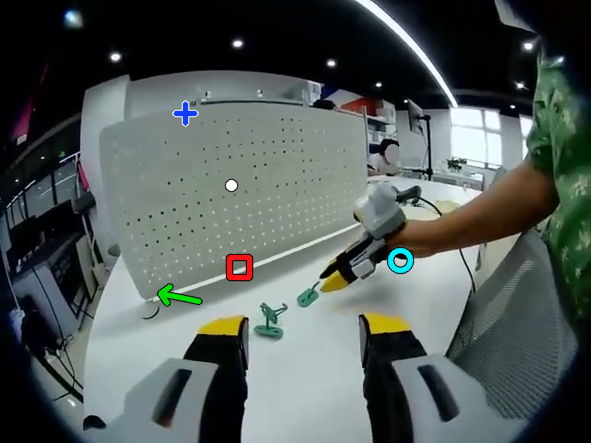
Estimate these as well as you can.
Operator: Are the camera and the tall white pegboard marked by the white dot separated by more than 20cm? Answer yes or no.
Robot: Yes.
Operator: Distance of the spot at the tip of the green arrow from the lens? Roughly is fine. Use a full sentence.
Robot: The spot at the tip of the green arrow has a depth from the camera of 32cm.
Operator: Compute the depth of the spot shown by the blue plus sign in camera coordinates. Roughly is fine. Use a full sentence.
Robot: The camera sees the spot shown by the blue plus sign at a depth of 27cm.
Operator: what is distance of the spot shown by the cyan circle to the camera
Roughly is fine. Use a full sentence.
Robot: Along the camera's viewing axis, the spot shown by the cyan circle is 42cm out.
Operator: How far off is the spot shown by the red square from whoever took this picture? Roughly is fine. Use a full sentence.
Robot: The depth of the spot shown by the red square is 43cm.
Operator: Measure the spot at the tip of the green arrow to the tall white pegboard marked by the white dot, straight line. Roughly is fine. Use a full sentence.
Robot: The 3D distance between the spot at the tip of the green arrow and the tall white pegboard marked by the white dot comes to 28cm.
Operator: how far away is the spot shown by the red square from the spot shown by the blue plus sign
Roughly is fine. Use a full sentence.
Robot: As the crow flies, the spot shown by the blue plus sign to the spot shown by the red square is 35cm.
